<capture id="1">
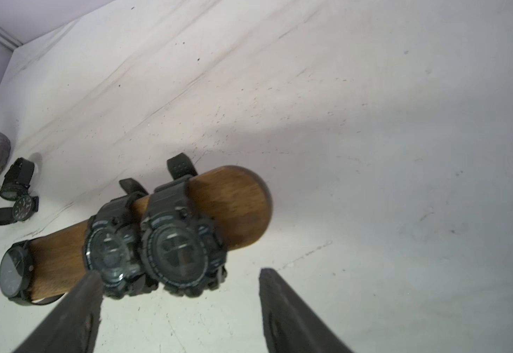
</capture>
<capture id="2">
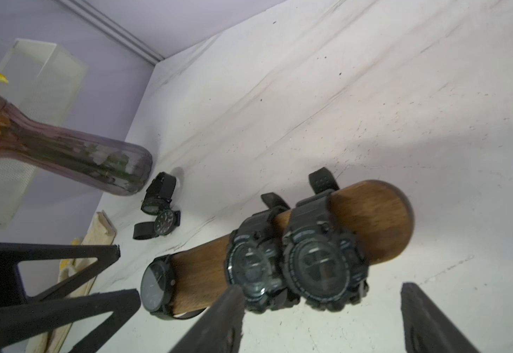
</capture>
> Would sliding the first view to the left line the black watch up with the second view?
no
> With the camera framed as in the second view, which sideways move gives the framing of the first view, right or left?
right
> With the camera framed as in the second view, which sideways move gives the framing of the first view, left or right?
right
